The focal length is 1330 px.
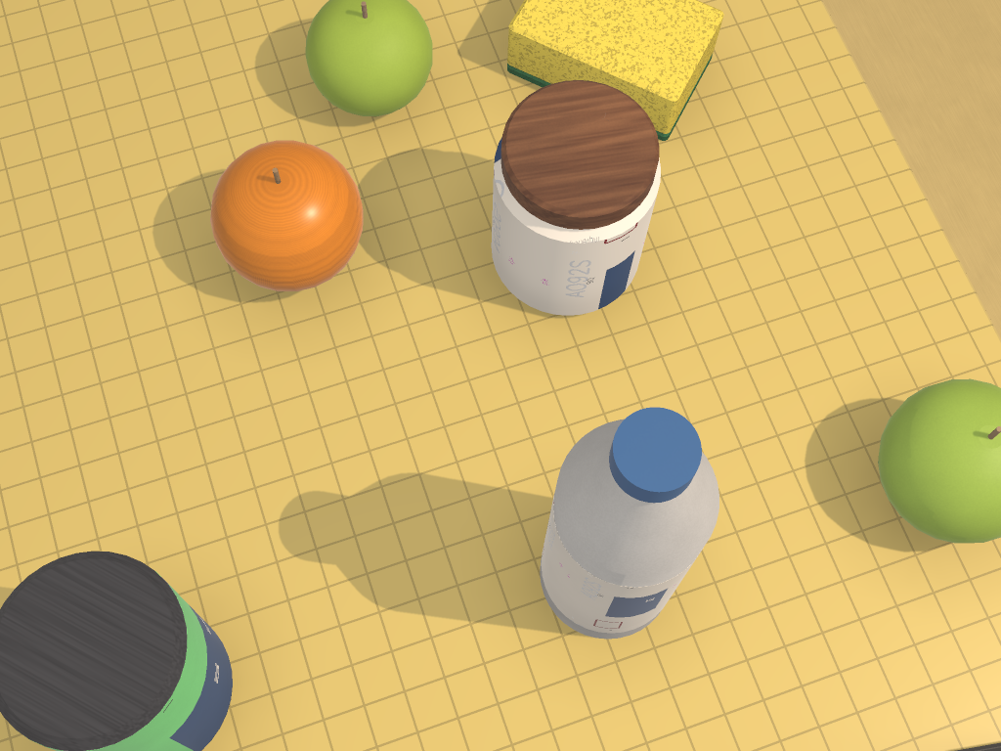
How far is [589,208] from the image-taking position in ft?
1.860

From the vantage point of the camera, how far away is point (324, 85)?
2.191 feet

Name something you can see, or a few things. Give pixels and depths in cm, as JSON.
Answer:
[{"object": "sponge", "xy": [618, 48], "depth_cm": 67.3}, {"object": "can", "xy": [109, 660], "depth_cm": 48.8}]

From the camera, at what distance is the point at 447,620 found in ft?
1.987

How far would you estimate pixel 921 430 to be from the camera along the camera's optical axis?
0.581 m

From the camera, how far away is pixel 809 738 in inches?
23.22

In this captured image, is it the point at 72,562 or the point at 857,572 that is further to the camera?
the point at 857,572

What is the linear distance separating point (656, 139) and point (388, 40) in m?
0.155

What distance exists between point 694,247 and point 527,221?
0.419 ft

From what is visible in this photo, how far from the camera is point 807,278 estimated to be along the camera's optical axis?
2.208 ft

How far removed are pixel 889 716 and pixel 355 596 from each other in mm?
247

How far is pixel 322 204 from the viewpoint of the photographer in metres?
0.613

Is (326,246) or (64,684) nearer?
(64,684)

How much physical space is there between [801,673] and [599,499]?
0.188 meters

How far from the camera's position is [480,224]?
680 millimetres

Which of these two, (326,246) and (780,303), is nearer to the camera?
(326,246)

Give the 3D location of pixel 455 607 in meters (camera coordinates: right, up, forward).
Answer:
(-0.021, -0.106, 0.608)

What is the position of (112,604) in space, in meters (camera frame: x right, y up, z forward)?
(-0.145, -0.086, 0.495)
